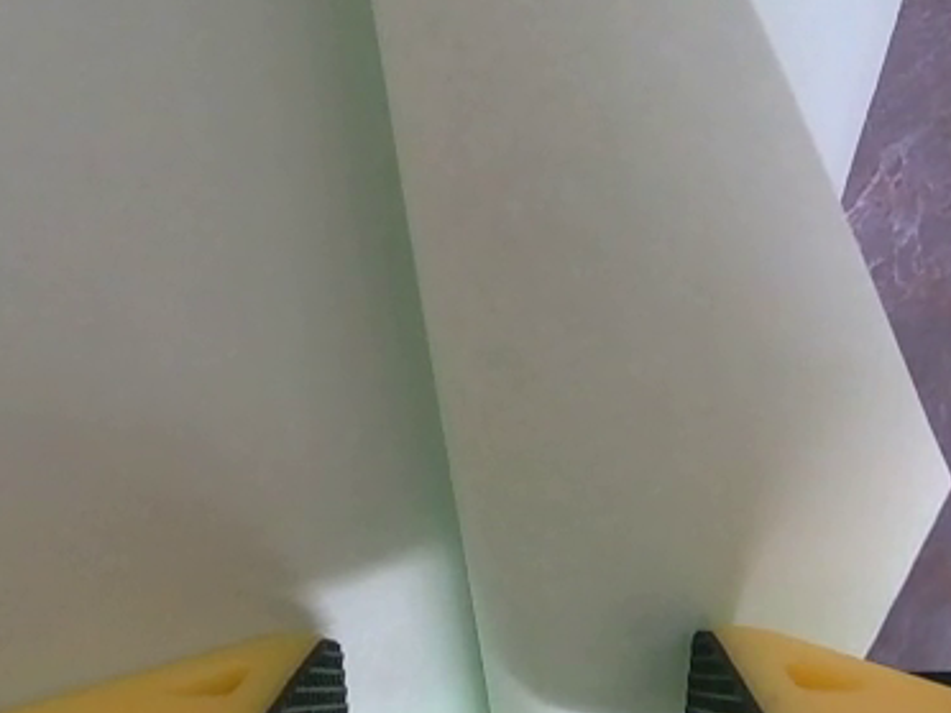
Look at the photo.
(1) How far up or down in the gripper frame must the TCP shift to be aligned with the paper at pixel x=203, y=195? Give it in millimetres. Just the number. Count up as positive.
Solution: +48
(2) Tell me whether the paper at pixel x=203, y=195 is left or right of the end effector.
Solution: left
